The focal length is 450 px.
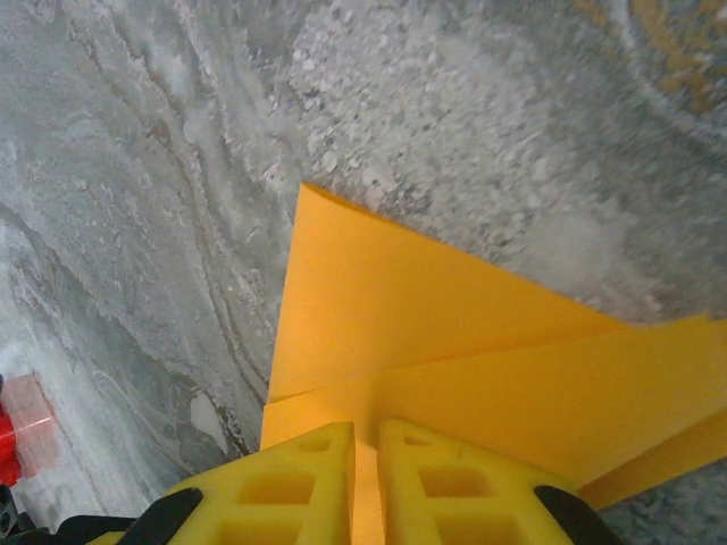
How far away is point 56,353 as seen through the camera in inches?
9.77

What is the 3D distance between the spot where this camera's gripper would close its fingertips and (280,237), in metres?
0.049

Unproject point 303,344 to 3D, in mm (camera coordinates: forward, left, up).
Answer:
(100, 14, -16)

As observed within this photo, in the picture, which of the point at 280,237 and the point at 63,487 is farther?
the point at 63,487

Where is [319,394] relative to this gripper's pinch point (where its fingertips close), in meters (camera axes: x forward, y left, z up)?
(0.007, 0.011, 0.008)

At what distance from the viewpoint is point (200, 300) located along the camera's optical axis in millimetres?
133

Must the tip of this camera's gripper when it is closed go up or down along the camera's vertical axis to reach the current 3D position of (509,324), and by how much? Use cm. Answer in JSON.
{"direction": "up", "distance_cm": 2.7}

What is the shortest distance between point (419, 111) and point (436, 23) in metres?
0.013

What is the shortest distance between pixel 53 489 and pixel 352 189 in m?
0.385

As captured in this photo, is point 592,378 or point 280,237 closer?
point 592,378

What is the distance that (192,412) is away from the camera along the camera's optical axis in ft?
0.500

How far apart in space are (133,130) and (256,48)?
0.064 m

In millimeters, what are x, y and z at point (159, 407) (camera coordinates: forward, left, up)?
(170, 79, -52)

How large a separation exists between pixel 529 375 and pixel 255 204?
0.072 meters

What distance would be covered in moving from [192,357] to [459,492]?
0.101 m

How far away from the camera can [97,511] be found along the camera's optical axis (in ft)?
0.872

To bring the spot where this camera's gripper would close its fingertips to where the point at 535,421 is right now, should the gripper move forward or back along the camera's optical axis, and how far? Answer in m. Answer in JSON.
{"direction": "back", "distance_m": 0.025}

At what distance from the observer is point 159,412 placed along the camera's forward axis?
17.1 cm

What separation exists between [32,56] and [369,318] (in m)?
0.188

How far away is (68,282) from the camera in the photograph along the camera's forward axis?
20.7 centimetres

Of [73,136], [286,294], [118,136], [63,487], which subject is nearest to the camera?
[286,294]

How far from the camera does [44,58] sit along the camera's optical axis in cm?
16.8

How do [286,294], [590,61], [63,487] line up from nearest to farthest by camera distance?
1. [590,61]
2. [286,294]
3. [63,487]

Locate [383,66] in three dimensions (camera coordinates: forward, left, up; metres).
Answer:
(0.076, -0.003, 0.036)

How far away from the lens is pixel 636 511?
6.5cm

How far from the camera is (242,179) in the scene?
10.8 cm

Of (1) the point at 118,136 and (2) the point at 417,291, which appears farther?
(1) the point at 118,136
